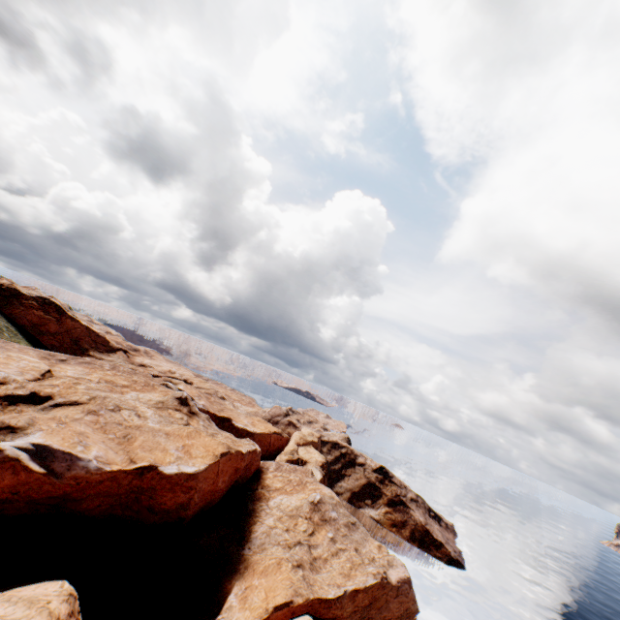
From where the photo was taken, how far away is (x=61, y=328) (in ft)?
196

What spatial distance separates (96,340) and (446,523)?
91487 mm

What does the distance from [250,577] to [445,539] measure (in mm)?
51670

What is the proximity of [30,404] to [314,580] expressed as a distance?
33120 mm

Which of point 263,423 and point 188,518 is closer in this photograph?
point 188,518

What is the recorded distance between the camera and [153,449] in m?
32.7

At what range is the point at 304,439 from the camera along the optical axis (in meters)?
69.9

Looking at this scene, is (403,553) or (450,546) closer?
(403,553)

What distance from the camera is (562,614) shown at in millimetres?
57250

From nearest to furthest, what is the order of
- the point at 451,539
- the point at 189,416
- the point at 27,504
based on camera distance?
the point at 27,504 < the point at 189,416 < the point at 451,539

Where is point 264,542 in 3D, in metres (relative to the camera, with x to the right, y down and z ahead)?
(-5.15, 26.52, 35.44)

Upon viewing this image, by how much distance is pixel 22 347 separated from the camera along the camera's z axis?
45594mm

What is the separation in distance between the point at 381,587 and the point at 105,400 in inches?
1420

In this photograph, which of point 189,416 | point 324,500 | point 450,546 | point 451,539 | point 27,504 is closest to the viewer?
point 27,504

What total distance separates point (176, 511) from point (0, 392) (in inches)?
811

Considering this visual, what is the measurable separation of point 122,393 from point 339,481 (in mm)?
50795

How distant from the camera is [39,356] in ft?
148

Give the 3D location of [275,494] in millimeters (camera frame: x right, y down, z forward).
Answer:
(-5127, 27515, 46219)

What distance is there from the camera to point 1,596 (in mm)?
17703

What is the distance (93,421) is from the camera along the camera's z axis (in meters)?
31.9

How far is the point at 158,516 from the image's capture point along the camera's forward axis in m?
31.3

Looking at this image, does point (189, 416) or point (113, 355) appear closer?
point (189, 416)

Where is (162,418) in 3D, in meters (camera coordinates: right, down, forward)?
(-19.63, 14.48, 41.19)
